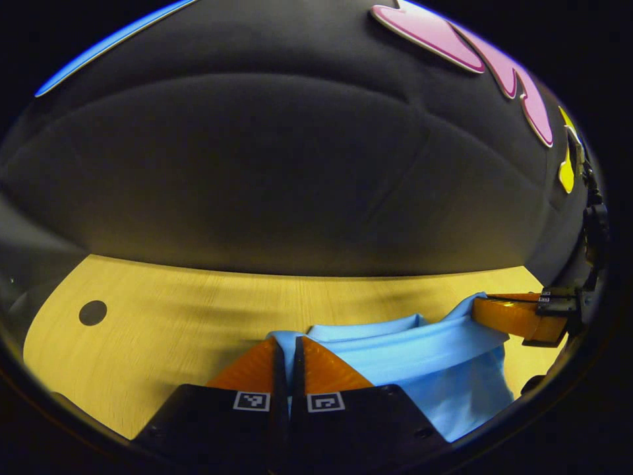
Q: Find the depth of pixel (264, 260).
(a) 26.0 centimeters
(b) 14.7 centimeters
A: (a) 26.0 centimeters
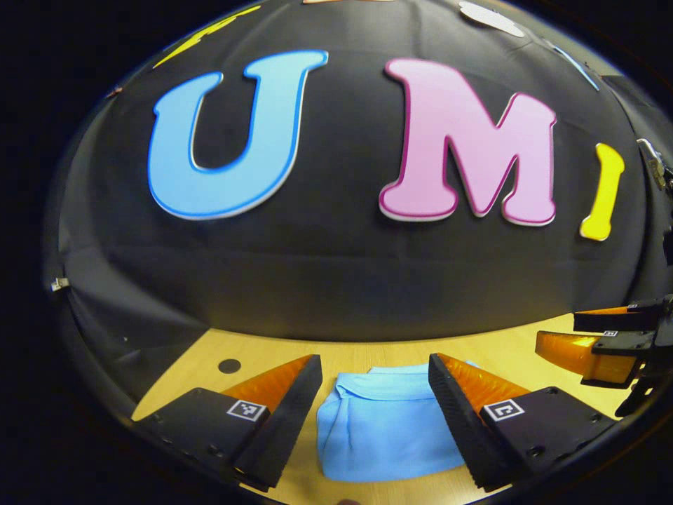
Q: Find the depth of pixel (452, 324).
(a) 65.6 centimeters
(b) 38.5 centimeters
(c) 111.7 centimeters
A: (b) 38.5 centimeters
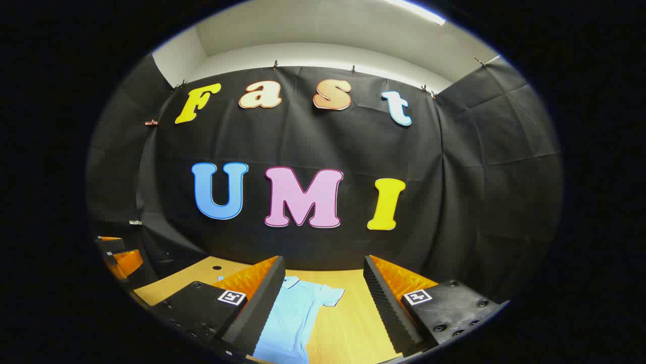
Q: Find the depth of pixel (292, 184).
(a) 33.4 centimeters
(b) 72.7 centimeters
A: (b) 72.7 centimeters
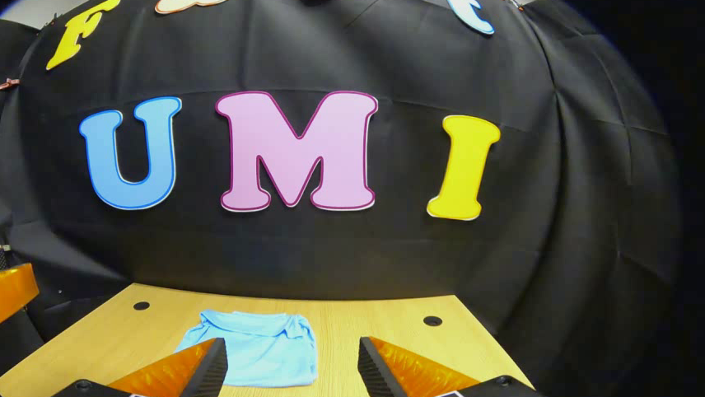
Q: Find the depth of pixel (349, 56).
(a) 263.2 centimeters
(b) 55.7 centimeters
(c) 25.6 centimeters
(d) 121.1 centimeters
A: (b) 55.7 centimeters
